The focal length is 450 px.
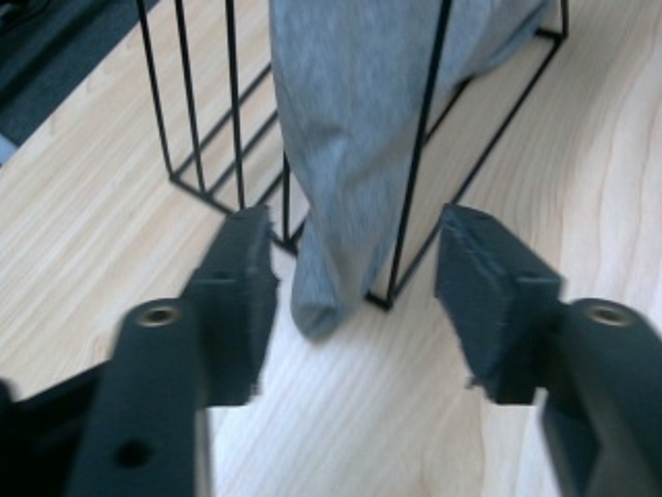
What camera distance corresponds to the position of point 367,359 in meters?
0.207

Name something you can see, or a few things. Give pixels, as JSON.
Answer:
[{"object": "rack bar", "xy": [416, 156]}]

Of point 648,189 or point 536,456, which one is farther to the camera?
point 648,189

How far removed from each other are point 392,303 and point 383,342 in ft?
0.061

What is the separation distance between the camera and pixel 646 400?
0.186 feet

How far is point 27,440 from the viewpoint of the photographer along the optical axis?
6.2 centimetres

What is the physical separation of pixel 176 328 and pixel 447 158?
0.671ft

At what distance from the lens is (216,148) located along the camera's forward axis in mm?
284

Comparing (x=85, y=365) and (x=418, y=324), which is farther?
(x=85, y=365)

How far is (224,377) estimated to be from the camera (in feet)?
0.274

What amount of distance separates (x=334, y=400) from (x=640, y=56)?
0.807ft

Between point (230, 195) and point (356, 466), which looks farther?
point (230, 195)

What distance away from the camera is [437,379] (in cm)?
19.8

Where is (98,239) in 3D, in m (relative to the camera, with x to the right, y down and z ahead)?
(-0.143, -0.006, 0.272)

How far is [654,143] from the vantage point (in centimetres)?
22.4

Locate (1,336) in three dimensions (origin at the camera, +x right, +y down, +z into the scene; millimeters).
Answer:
(-192, 51, 255)

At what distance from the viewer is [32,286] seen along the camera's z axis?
10.49 inches

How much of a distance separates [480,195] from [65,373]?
23.8cm
